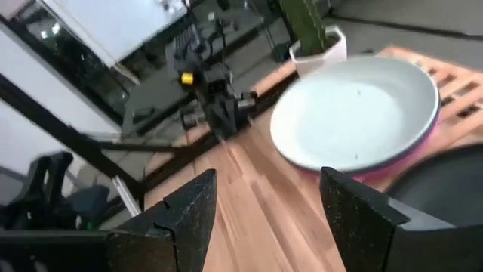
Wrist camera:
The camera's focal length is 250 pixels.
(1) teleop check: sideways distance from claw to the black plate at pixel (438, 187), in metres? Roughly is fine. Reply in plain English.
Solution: The lateral shift required before the jaws line up with the black plate at pixel (438, 187) is 0.16 m right.
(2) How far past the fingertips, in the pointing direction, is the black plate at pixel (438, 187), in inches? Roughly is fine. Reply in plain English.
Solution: Only counting the approach direction, the black plate at pixel (438, 187) is forward of the fingertip plane by 4 in.
